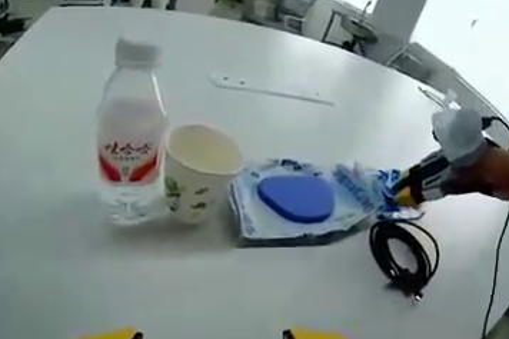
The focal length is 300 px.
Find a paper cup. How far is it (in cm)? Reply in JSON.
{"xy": [190, 149], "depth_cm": 29.1}
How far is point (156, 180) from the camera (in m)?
0.26
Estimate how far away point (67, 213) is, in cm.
27.9
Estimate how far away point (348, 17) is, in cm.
249.8
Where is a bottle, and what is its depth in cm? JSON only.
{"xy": [129, 113], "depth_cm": 19.9}
